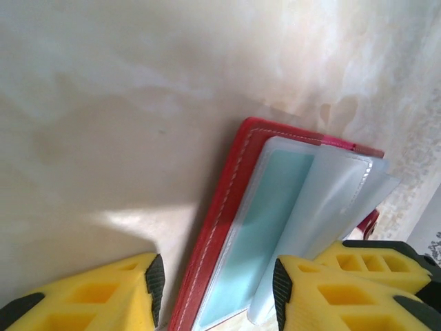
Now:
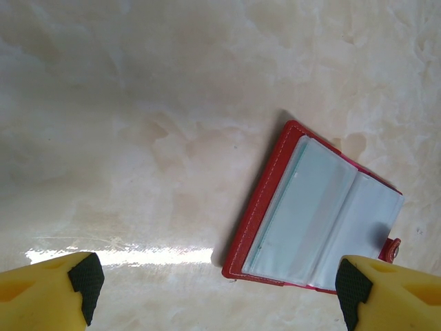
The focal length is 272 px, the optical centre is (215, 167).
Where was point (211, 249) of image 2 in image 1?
hidden
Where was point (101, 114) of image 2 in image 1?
out of view
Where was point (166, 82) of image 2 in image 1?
out of view
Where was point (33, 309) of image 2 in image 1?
on the gripper
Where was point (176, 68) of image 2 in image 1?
out of view
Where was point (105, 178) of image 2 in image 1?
out of view
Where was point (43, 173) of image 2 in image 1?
out of view
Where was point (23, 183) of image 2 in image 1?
out of view
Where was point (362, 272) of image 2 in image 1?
on the gripper
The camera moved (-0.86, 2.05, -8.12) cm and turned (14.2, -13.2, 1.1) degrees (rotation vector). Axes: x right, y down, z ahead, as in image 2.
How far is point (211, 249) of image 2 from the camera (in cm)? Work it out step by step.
In image 1: hidden, so can't triangulate
Depth ≈ 16.5 cm
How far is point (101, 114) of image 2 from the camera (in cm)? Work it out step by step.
In image 1: out of view, so can't triangulate
Depth ≈ 12.1 cm
